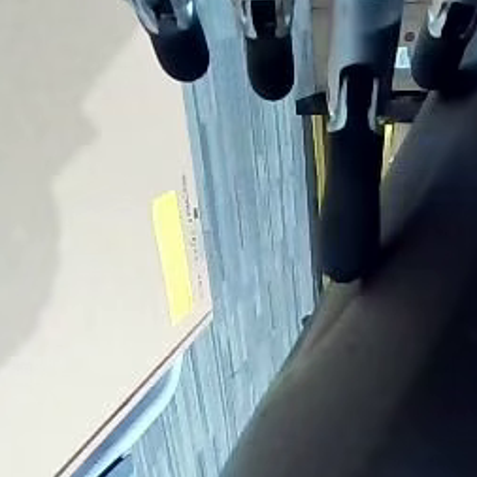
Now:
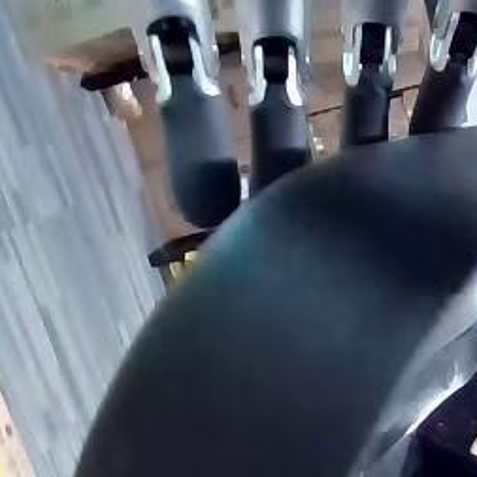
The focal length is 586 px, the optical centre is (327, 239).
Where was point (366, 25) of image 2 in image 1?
moved
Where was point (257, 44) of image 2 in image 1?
moved
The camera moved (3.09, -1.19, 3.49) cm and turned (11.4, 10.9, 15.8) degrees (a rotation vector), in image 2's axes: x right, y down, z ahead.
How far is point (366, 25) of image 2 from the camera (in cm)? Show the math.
Same point in image 1: it moved, so can't triangulate
Depth by eye ≈ 15.6 cm
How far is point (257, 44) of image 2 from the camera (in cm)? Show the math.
Same point in image 1: it moved, so can't triangulate
Depth by eye ≈ 15.0 cm
